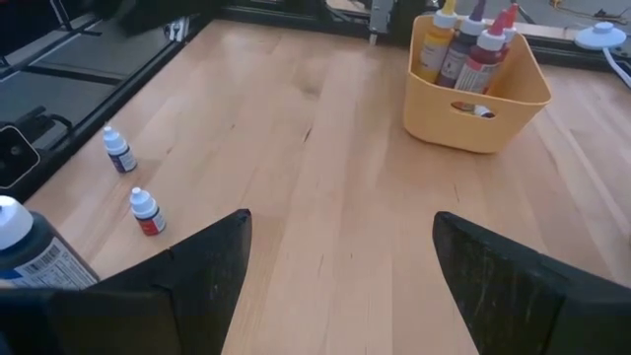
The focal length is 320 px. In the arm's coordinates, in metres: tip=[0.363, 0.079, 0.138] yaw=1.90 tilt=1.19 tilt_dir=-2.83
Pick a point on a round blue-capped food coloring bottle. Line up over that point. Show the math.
Round blue-capped food coloring bottle: pixel (116, 147)
Where the gripper would land: below the image
Gap right in the image ~ -0.185 m
Gap up in the image ~ 0.161 m
Image right, in the arm's axes = (cos(yaw), sin(yaw)) = (cos(1.90), sin(1.90)) = (-0.323, 0.946)
Image up, in the arm's axes = (-sin(yaw), cos(yaw)) = (-0.946, -0.323)
Move = gap right * image right + gap up * image up = -0.185 * (-0.323, 0.946) + 0.161 * (-0.946, -0.323) = (-0.093, -0.227) m
New position = tip + move = (0.363, 0.079) + (-0.093, -0.227) = (0.270, -0.148) m
Distance to move = sqrt((-0.093)**2 + (-0.227)**2) = 0.245 m
Lined up already (within 0.02 m)? 0.245 >= 0.02, so no
